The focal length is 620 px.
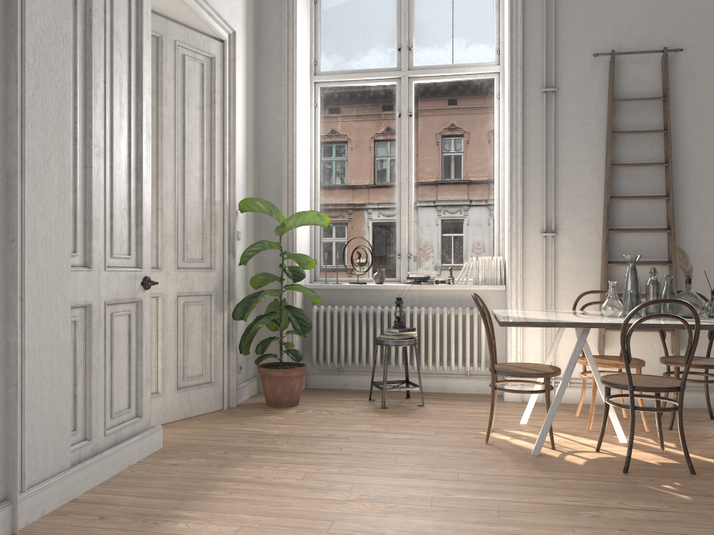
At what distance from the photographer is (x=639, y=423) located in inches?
169

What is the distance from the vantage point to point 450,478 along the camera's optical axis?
10.3 feet

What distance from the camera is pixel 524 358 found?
16.5 ft

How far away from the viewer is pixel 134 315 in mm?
3511

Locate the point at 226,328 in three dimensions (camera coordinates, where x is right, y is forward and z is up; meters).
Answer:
(-0.99, 4.73, -0.43)

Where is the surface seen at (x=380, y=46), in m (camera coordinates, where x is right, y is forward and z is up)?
(0.22, 5.74, 2.11)

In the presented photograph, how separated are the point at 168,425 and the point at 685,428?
3.49 meters

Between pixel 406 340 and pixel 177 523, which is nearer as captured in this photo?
pixel 177 523

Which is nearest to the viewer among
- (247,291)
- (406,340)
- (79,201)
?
(79,201)

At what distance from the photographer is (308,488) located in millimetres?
2999

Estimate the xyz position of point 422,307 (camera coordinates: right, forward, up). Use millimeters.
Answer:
(556, 5272, -296)

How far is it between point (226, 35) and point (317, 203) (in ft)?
5.63

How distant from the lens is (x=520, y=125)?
4998 millimetres

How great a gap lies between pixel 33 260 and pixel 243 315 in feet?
6.92

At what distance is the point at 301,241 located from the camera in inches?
217

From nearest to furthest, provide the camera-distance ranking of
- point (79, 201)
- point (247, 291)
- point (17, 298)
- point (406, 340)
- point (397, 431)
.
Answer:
point (17, 298) < point (79, 201) < point (397, 431) < point (406, 340) < point (247, 291)

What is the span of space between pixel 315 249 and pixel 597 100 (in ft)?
8.97

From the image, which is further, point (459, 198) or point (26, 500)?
point (459, 198)

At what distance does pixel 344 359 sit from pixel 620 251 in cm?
244

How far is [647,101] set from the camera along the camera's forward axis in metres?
4.86

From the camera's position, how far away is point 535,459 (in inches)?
137

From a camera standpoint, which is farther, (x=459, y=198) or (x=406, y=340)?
(x=459, y=198)

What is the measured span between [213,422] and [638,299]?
116 inches
